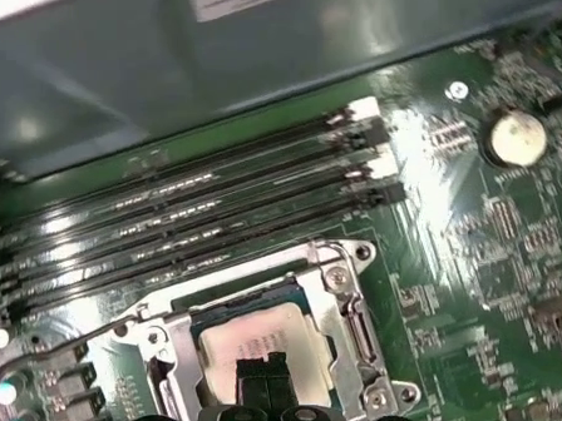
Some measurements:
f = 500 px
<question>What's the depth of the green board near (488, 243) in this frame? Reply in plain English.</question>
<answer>The z-distance from the camera to the green board near (488, 243) is 0.194 m.</answer>
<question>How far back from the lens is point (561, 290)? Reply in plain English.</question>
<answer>The distance between the lens and point (561, 290) is 0.197 m.</answer>
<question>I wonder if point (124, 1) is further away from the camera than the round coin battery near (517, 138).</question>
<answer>No</answer>
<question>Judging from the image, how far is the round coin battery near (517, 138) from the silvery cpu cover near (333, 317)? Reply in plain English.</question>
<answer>The vector from the round coin battery near (517, 138) to the silvery cpu cover near (333, 317) has a length of 0.093 m.</answer>
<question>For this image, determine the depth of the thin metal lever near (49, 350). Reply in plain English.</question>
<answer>The thin metal lever near (49, 350) has a depth from the camera of 0.179 m.</answer>
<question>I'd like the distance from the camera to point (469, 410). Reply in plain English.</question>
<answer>The camera sees point (469, 410) at a depth of 0.196 m.</answer>
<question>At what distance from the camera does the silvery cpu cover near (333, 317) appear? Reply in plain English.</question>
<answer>The distance between the lens and the silvery cpu cover near (333, 317) is 0.183 m.</answer>
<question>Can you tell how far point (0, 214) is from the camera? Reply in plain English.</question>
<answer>The camera sees point (0, 214) at a depth of 0.175 m.</answer>
